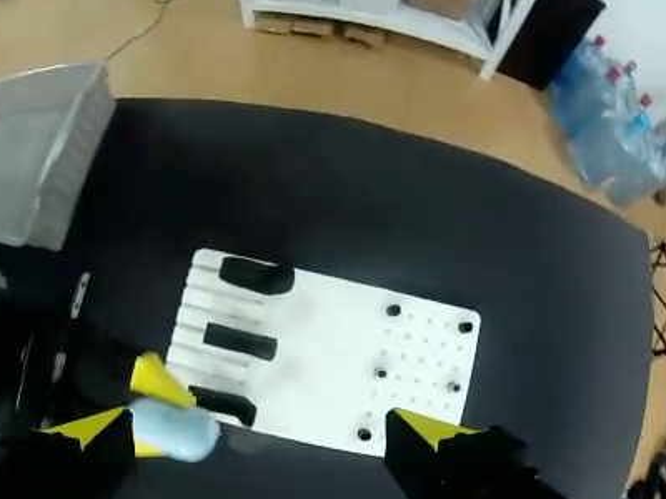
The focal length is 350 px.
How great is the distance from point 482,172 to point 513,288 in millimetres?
142

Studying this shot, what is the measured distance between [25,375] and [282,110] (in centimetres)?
37.1

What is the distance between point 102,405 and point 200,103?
35.8cm

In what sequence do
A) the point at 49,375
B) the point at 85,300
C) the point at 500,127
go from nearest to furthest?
the point at 49,375
the point at 85,300
the point at 500,127

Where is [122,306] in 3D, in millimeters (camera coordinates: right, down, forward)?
(-212, 55, 308)

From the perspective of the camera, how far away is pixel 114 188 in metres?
0.344

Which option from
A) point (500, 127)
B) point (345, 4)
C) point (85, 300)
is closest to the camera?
point (85, 300)

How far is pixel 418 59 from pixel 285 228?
4.883 feet

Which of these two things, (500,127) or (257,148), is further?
(500,127)

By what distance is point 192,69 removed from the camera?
1325 millimetres

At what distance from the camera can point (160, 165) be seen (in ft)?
1.174

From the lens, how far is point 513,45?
4.293 ft

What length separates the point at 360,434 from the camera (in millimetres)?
291

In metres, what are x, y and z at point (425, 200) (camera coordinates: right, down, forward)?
(0.102, -0.055, 0.378)

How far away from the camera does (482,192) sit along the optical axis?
1.283 feet

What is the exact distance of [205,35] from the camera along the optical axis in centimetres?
139.5

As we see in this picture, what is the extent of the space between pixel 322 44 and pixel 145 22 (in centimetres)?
97.1

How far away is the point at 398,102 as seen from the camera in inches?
53.44

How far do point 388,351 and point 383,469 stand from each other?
12.0cm

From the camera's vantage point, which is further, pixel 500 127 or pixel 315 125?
pixel 500 127

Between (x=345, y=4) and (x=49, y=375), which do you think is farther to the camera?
(x=345, y=4)

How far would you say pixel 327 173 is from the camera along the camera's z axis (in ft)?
1.226

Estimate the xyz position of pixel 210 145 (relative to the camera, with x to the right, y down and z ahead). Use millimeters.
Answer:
(-134, -121, 371)
